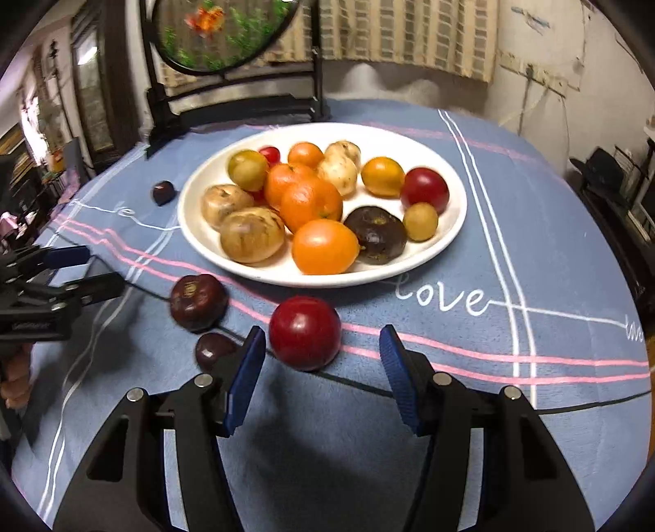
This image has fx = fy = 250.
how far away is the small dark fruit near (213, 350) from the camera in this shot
In this image, the depth of the small dark fruit near (213, 350) is roughly 11.3cm.

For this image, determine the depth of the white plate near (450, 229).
From the lens, the white plate near (450, 229) is about 15.3cm away.

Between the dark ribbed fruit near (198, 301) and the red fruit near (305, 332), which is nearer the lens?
In this photo, of the red fruit near (305, 332) and the dark ribbed fruit near (198, 301), the one closer to the camera is the red fruit.

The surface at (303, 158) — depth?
From the look of it, the surface at (303, 158) is 22.9cm from the camera.

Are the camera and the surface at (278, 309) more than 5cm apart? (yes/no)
yes

